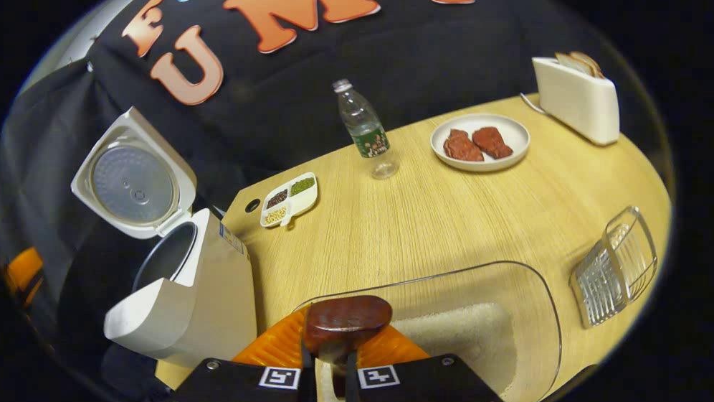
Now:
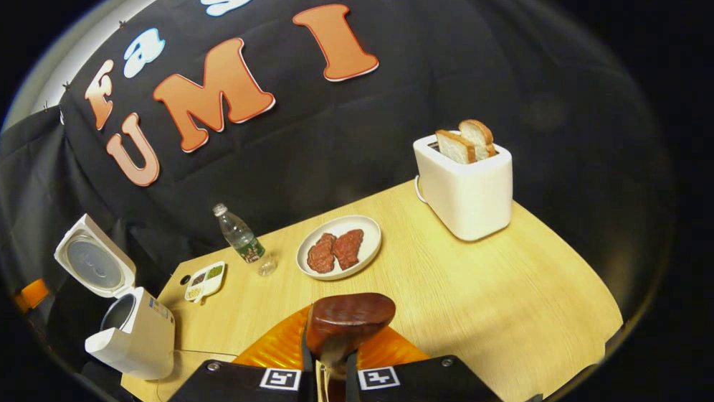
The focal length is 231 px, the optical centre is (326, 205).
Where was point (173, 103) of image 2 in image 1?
[251, 8]
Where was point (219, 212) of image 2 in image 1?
[340, 88]
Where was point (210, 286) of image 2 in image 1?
[300, 202]
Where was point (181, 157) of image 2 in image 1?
[255, 60]
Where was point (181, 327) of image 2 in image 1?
[260, 266]
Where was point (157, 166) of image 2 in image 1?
[220, 75]
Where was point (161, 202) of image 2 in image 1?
[216, 122]
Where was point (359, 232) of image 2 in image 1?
[494, 129]
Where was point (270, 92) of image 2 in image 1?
[373, 0]
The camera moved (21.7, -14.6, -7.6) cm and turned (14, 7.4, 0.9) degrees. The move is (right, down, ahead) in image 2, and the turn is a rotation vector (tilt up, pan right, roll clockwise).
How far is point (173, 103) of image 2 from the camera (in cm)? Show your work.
In image 1: (251, 8)
Lens distortion: too large to triangulate
Estimated depth ≈ 56.1 cm
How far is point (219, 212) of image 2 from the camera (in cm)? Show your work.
In image 1: (340, 88)
Lens distortion: too large to triangulate
Estimated depth ≈ 47.1 cm
